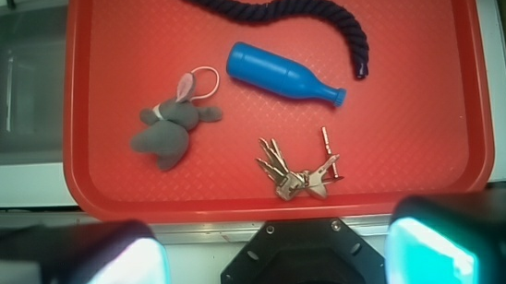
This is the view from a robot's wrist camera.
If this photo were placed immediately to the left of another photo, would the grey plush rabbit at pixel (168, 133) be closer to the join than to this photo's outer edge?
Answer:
no
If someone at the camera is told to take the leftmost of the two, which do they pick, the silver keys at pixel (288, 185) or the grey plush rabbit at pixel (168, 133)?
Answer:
the grey plush rabbit
